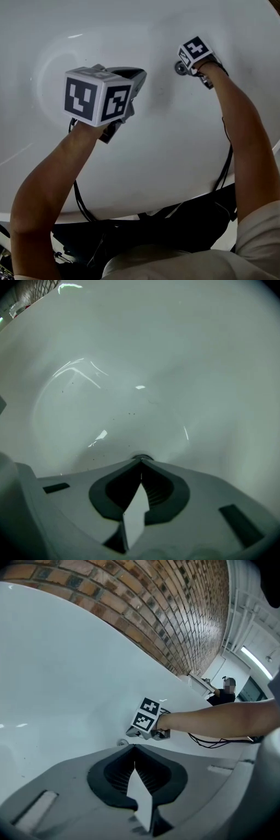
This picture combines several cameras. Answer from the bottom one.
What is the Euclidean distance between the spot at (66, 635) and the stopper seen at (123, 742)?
50.0 centimeters

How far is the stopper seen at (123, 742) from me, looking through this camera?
39.8 centimeters

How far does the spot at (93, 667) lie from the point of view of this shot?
27.1 centimeters

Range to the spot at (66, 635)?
14.6 centimeters

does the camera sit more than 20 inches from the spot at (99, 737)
No

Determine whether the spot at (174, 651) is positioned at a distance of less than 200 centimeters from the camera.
Yes

